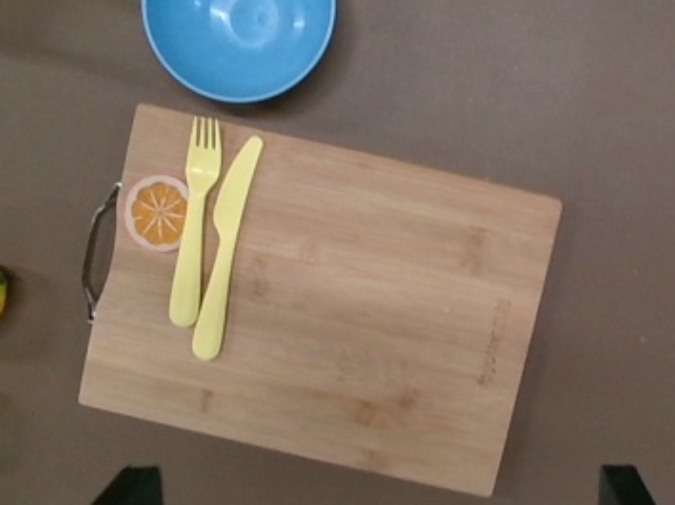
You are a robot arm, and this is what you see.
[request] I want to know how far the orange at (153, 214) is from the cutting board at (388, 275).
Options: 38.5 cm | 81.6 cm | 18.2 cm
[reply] 18.2 cm
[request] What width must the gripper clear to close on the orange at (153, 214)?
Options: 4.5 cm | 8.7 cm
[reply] 4.5 cm
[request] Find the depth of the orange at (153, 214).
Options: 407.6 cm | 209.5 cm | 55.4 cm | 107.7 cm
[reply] 55.4 cm
